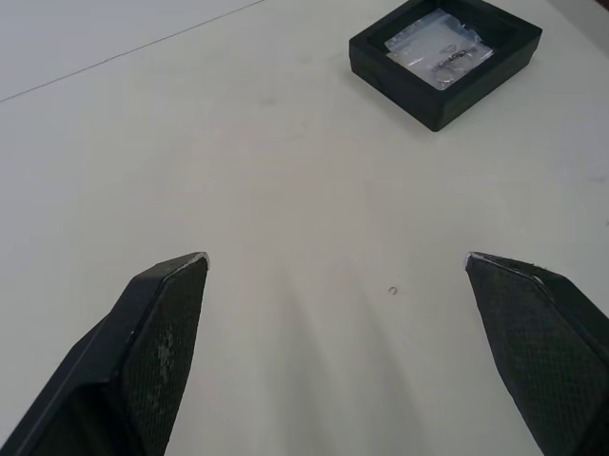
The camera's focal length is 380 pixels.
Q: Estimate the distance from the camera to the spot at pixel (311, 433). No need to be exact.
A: 134 millimetres
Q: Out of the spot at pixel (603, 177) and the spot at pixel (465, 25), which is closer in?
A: the spot at pixel (603, 177)
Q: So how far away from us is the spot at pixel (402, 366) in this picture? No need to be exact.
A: 139 millimetres
